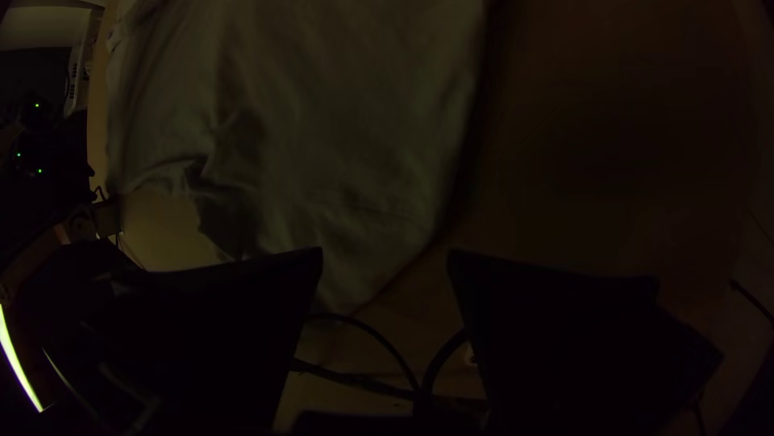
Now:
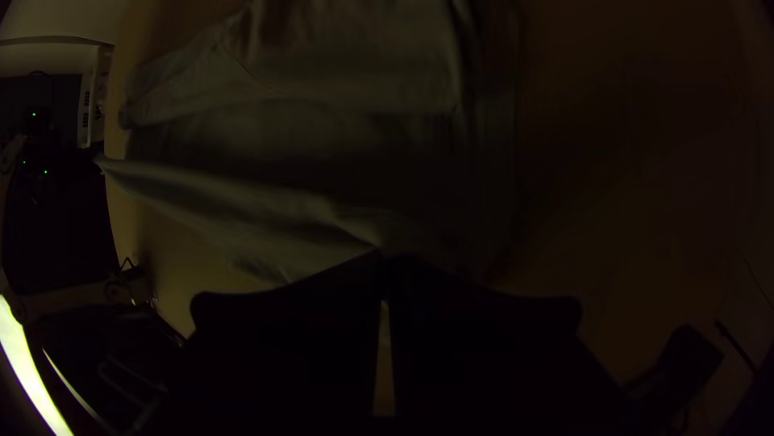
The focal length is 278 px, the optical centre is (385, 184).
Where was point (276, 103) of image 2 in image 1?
out of view
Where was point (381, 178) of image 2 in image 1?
out of view
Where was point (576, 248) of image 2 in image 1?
[584, 12]
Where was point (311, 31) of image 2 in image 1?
out of view
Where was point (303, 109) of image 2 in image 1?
out of view
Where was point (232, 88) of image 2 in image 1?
out of view
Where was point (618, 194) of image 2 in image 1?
out of view
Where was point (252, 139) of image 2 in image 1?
out of view
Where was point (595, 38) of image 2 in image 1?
out of view
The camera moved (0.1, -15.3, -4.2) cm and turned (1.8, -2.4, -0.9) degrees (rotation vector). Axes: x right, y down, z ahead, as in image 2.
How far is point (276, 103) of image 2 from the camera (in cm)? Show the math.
In image 1: out of view, so can't triangulate
Depth by eye: about 18.4 cm
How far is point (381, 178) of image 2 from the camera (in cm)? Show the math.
In image 1: out of view, so can't triangulate
Depth by eye: about 16.8 cm
